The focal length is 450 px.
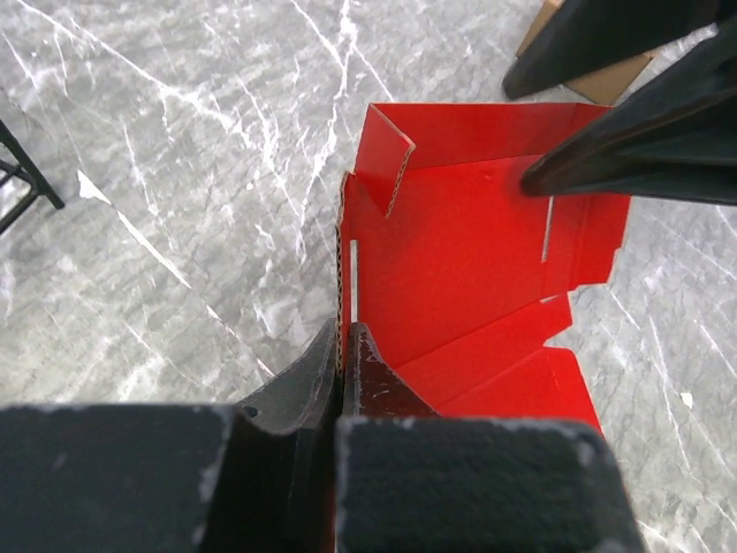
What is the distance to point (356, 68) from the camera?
342mm

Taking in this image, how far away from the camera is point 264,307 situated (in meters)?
0.25

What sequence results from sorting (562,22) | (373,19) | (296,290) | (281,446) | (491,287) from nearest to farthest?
(281,446)
(562,22)
(491,287)
(296,290)
(373,19)

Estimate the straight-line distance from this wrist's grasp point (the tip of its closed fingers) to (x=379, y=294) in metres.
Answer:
0.02

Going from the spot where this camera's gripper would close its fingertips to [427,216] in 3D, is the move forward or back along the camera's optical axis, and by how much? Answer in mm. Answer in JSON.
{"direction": "forward", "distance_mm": 21}

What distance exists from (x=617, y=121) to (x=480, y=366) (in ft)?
0.40

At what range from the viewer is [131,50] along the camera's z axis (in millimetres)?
307

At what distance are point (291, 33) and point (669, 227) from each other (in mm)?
324

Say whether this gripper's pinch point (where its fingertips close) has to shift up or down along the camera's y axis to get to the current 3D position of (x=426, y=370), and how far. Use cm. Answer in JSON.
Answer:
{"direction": "down", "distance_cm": 2.1}

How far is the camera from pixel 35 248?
239 millimetres

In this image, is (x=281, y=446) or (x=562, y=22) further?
(x=562, y=22)

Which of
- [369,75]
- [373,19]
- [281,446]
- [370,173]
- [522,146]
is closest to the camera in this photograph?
[281,446]

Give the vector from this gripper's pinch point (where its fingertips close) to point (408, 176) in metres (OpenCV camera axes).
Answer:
(0.020, -0.054, 0.009)

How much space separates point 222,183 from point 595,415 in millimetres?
260

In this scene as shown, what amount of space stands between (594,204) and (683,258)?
14.5 cm

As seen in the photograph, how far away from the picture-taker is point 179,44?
12.48 inches

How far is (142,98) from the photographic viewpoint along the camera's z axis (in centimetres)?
29.2

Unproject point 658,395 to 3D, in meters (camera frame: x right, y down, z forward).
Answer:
(0.181, 0.072, 0.278)

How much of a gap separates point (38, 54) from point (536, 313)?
13.75 inches

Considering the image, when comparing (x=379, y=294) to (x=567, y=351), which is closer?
(x=379, y=294)

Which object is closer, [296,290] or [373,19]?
[296,290]

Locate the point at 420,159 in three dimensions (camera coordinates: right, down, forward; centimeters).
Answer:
(1.9, -4.2, 15.8)

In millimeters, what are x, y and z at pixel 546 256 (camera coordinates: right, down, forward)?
(92, -12, 232)

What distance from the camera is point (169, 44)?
31.5 cm

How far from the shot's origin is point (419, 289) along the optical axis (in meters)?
0.18

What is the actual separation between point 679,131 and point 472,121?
65 millimetres

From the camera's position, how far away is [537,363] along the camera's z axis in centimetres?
24.4
